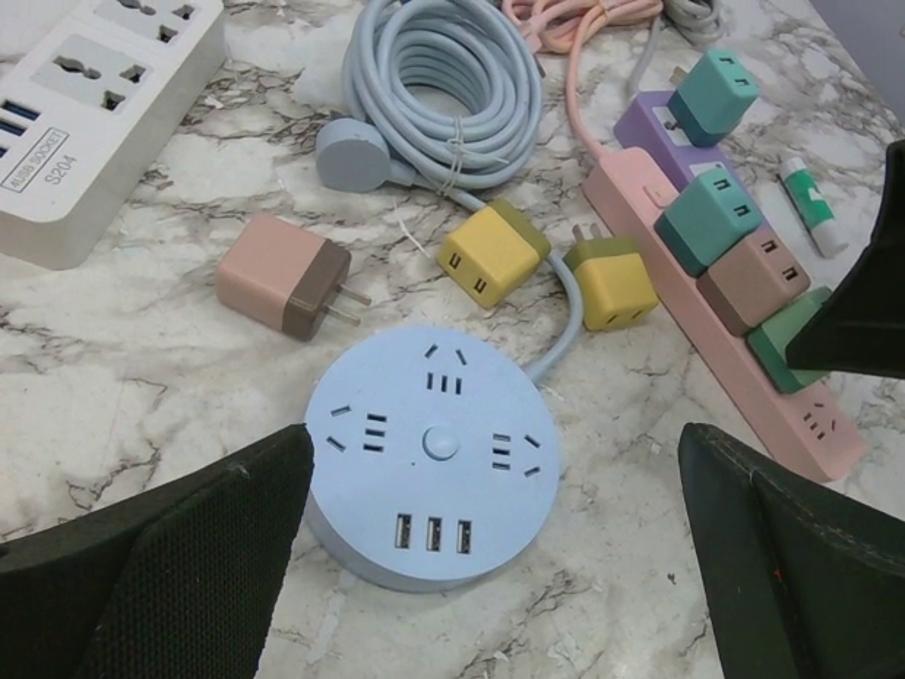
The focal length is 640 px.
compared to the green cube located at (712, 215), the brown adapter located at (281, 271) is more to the left in this shot.
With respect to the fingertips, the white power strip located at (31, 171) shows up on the left side of the frame.
